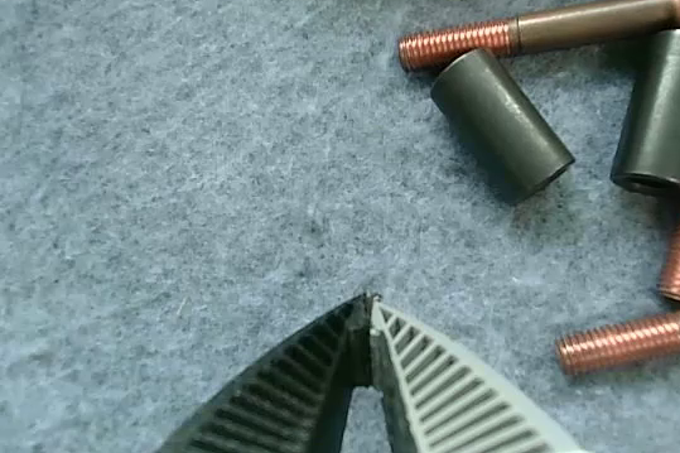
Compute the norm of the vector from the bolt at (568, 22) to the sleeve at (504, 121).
3.0 centimetres

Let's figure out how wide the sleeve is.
1.7 centimetres

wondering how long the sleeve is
3.5 centimetres

